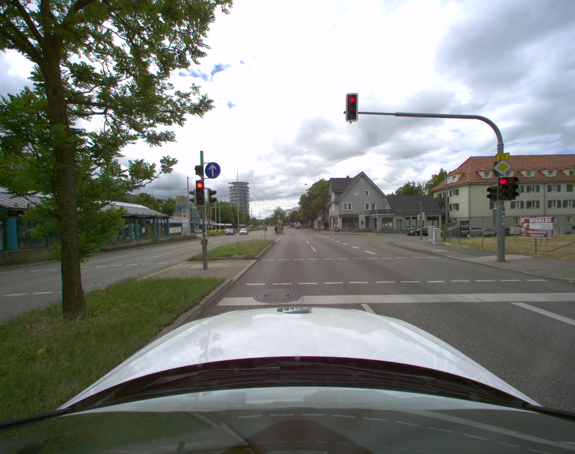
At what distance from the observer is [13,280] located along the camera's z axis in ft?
25.0

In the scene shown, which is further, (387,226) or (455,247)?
(387,226)

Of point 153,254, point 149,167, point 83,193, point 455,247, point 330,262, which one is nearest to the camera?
point 83,193

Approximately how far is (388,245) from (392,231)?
85.5ft

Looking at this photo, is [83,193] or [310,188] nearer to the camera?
[83,193]

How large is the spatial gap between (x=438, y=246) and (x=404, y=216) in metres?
28.8

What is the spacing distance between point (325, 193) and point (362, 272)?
175 feet

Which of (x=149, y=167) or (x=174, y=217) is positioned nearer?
(x=149, y=167)

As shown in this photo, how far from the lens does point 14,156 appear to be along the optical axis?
2.73 meters

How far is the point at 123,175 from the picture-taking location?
12.9 feet

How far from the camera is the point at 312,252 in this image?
12436mm

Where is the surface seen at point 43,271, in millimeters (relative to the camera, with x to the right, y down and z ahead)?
(-10915, 1974, 9454)

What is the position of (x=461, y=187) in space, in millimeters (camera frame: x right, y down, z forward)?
(32542, -7241, 41055)

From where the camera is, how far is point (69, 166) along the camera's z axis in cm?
292

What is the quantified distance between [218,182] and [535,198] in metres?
57.1

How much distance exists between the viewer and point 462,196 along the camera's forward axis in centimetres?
4107

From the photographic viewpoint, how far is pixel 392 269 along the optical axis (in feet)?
24.2

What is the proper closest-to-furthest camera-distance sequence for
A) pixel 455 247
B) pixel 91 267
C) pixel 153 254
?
pixel 91 267
pixel 455 247
pixel 153 254

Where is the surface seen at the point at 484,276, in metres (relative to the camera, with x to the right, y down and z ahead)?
(5.71, 1.48, 6.36)

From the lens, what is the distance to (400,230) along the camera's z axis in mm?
39856

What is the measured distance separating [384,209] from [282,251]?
32.0 m

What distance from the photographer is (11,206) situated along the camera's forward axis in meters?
11.6

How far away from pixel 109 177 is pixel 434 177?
211 feet
